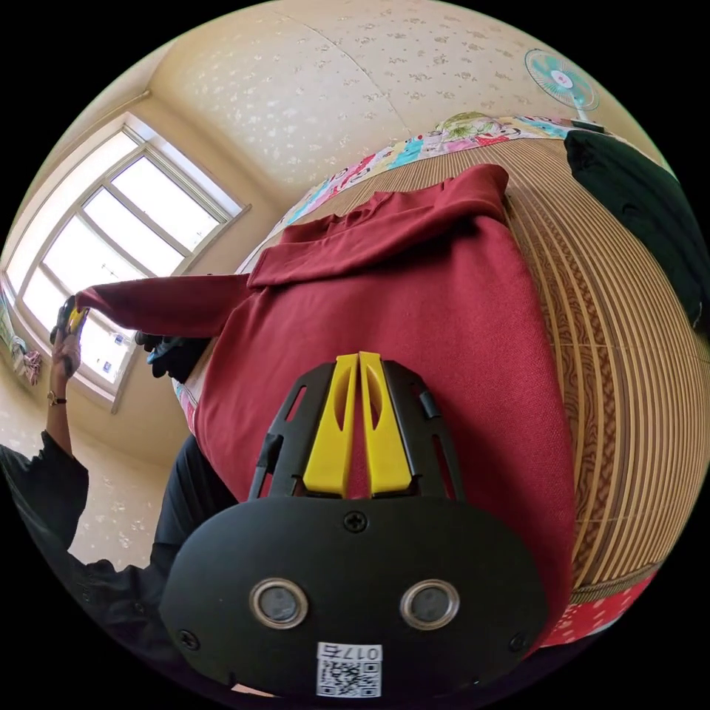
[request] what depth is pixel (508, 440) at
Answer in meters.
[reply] Roughly 0.073 meters.
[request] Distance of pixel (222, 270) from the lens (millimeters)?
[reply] Roughly 1116 millimeters.
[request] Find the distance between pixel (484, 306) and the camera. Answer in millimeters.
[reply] Roughly 103 millimeters.
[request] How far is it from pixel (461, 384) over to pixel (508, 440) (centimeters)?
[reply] Roughly 3.7 centimeters.
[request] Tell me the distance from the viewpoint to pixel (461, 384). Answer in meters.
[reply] Roughly 0.101 meters.
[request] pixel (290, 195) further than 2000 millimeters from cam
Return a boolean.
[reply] False
